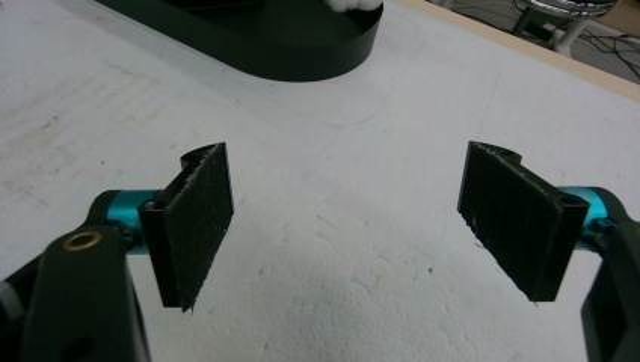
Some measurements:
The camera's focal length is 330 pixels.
range to pixel (533,47) ... 0.338 m
pixel (296,73) depth value ... 0.237 m
depth reading for pixel (213,115) ... 0.213 m
pixel (539,79) distance from viewpoint ... 0.287 m
deeper of pixel (242,91) and pixel (350,303) ... Pixel (242,91)
pixel (326,329) distance to camera ... 0.145 m
Euclidean distance pixel (296,73) to pixel (539,79) ... 0.217 m
pixel (326,329) ↔ pixel (242,91) distance ... 0.165 m
